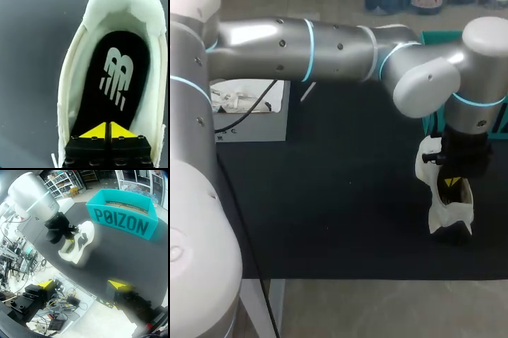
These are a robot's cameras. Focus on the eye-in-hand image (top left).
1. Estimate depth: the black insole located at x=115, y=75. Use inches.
~4.9 in.
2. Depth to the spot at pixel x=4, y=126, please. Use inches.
~8.5 in.
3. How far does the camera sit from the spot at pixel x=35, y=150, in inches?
~8.1 in.
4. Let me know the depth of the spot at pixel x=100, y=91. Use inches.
~5.2 in.
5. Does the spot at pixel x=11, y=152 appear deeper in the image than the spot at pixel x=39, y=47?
Yes.
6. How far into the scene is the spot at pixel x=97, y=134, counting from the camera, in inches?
~3.6 in.
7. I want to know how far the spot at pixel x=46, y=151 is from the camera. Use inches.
~8.0 in.
